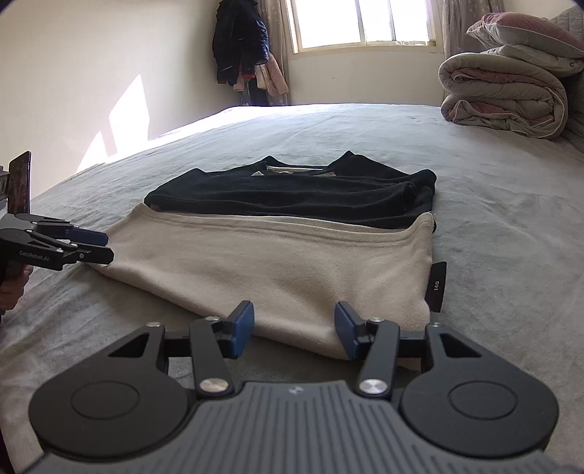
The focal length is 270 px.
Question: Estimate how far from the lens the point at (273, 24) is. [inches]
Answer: That's 80.5 inches.

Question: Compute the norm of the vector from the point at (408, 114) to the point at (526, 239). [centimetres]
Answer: roughly 90.1 centimetres

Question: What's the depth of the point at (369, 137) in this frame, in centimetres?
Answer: Close to 60.0 centimetres.

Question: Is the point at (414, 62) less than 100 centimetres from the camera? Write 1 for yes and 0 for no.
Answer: 0

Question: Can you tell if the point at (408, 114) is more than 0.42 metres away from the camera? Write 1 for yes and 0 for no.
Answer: 1

